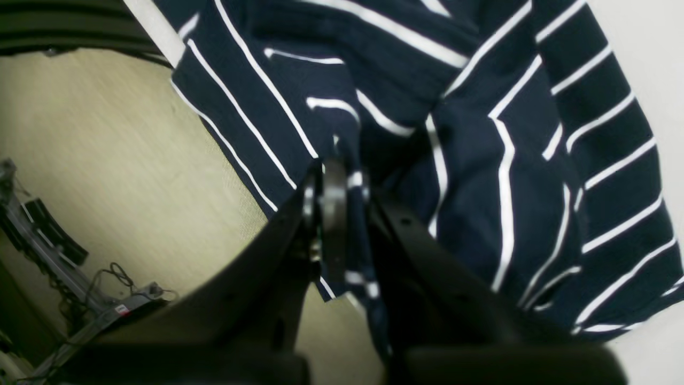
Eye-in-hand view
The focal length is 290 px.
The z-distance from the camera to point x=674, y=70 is 15 cm.
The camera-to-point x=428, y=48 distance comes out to 13 cm.
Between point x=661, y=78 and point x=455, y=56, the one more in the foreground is point x=455, y=56.
